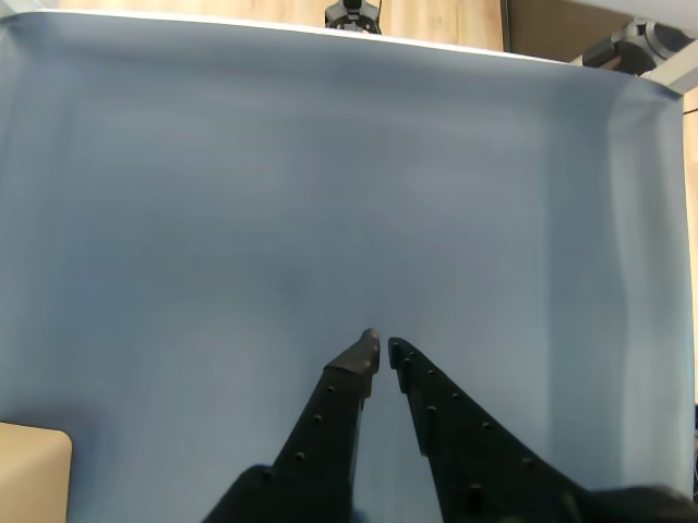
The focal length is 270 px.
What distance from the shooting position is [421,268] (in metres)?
0.160

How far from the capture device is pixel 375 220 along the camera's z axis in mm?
162

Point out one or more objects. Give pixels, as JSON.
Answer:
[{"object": "box", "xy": [34, 475]}, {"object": "stand", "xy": [351, 14]}]
